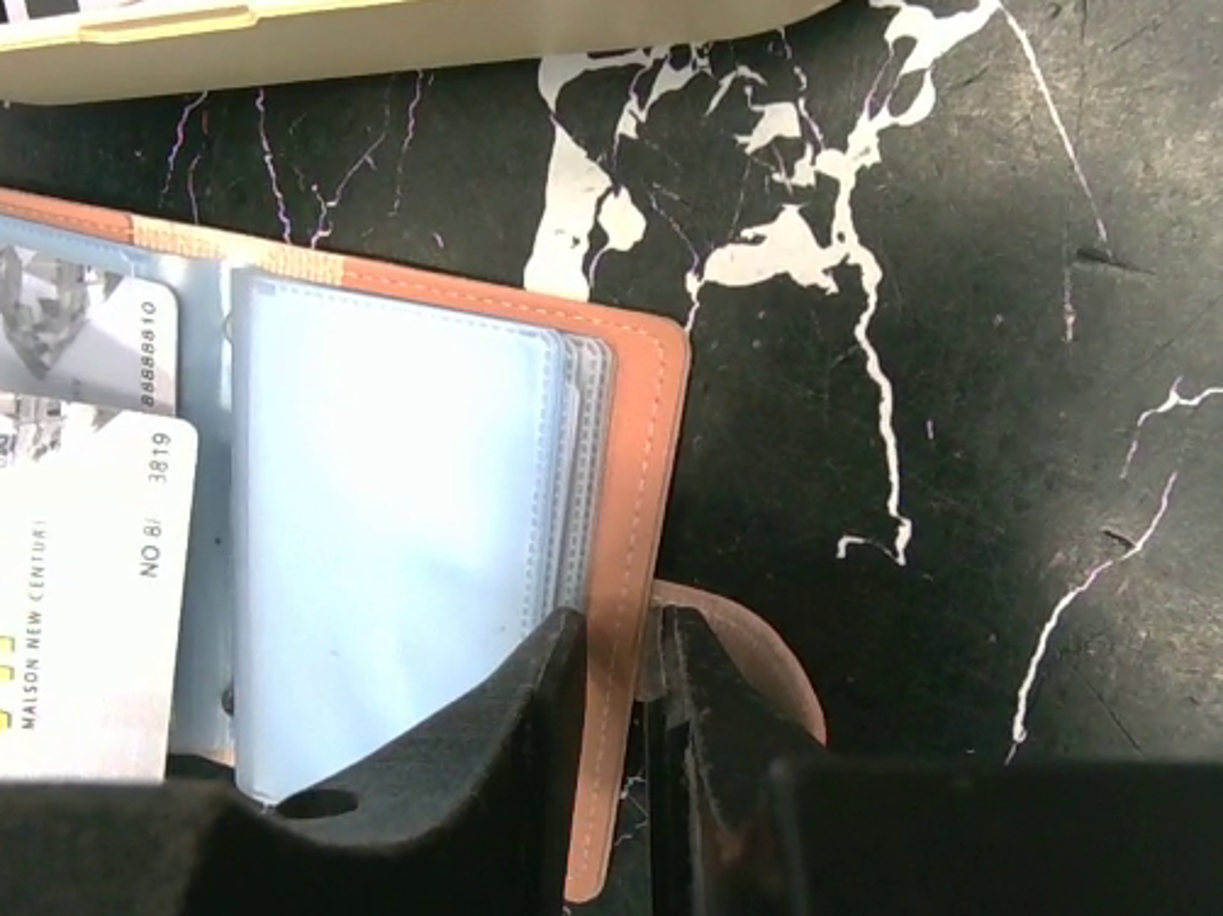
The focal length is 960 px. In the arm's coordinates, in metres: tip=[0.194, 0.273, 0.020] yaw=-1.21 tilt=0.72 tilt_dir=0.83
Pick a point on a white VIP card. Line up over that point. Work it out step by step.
White VIP card: at (32, 632)
Going straight down, the gripper lands at: (621, 618)
Error right in the picture ~ -0.091 m
Error up in the picture ~ -0.004 m
Picture right, in the arm's axes = (cos(yaw), sin(yaw)) = (cos(-1.21), sin(-1.21)) = (0.353, -0.936)
Picture up, in the arm's axes = (-sin(yaw), cos(yaw)) = (0.936, 0.353)
Move = error right * picture right + error up * picture up = -0.091 * (0.353, -0.936) + (-0.004) * (0.936, 0.353) = (-0.036, 0.084) m
Target = tip + move = (0.194, 0.273) + (-0.036, 0.084) = (0.158, 0.357) m
Length of the move = sqrt((-0.036)**2 + 0.084**2) = 0.091 m
Already lined up (within 0.02 m)? 0.091 >= 0.02, so no
